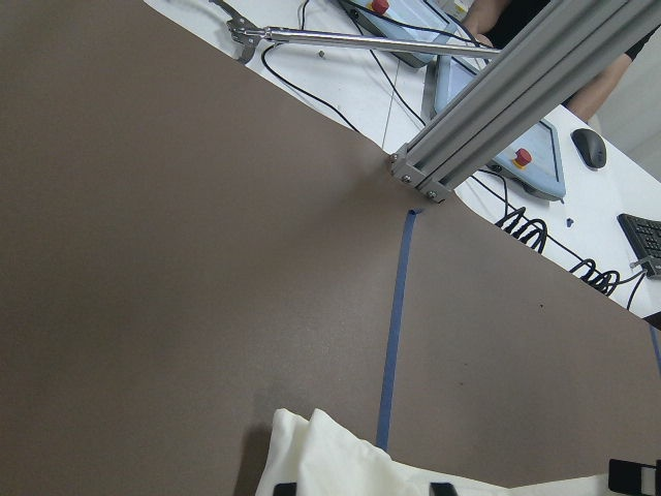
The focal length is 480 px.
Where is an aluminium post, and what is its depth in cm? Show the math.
Pixel: (496, 94)
Opposite edges: (499, 54), (548, 113)
Span in the image = √((548 - 499)² + (113 - 54)²) = 77 px
True span ≈ 6.5 cm
Distance from the camera = focal length × true span / span in the image = 480 × 6.5 / 77 = 40.5 cm
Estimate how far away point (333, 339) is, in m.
0.364
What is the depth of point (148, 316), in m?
0.299
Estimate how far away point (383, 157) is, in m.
0.505
